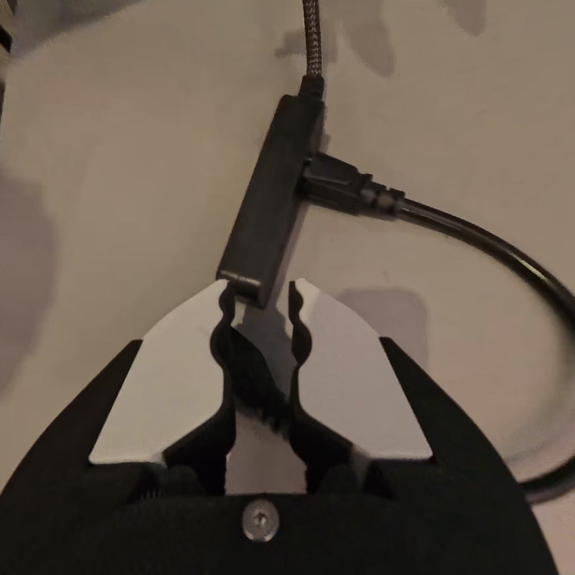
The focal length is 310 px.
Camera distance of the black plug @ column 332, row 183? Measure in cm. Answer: Looking through the camera, the black plug @ column 332, row 183 is about 17.9 centimetres away.
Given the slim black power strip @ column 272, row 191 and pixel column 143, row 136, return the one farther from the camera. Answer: Given the slim black power strip @ column 272, row 191 and pixel column 143, row 136, the farther one from the lens is pixel column 143, row 136.
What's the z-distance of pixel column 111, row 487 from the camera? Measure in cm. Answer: Pixel column 111, row 487 lies at roughly 5.4 centimetres from the camera.
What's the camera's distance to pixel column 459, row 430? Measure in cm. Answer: In camera coordinates, pixel column 459, row 430 has a depth of 7.0 centimetres.
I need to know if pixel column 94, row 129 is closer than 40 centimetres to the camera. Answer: yes
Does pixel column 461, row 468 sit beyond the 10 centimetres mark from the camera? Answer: no
